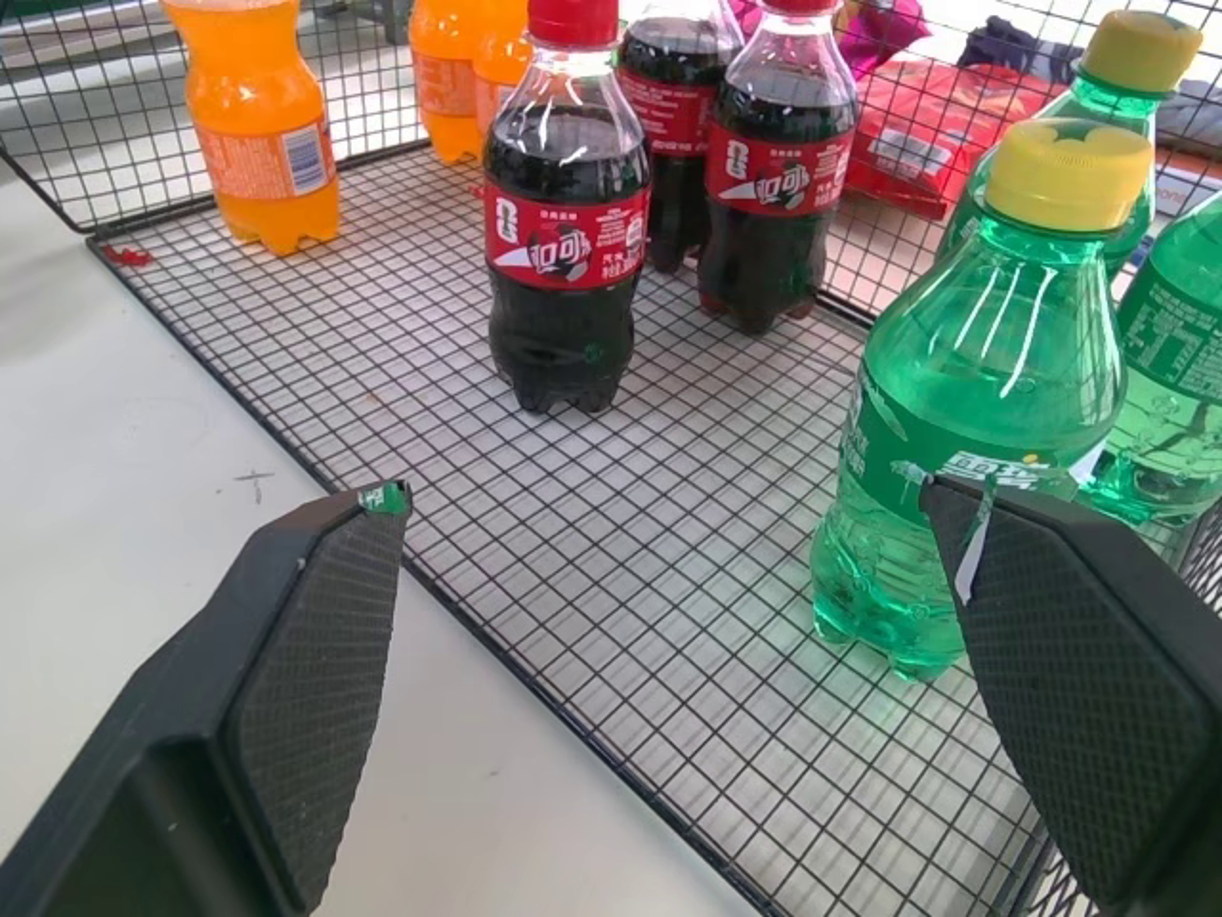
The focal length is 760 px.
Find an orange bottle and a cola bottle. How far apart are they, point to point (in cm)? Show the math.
Orange bottle: pixel (252, 90), depth ≈ 34.3 cm
Cola bottle: pixel (676, 52), depth ≈ 33.5 cm
Gap in the image plane ≈ 19.4 cm
Depth gap = 34.3 - 33.5 = 0.8 cm
Straight-line distance = √(gap in the image plane² + depth gap²) = √(19.4² + 0.8²) = 19.4 cm
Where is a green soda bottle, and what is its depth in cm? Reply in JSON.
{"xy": [1159, 467], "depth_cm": 26.7}
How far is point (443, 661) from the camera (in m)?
0.243
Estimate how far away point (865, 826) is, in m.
0.214
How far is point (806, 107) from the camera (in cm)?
29.9
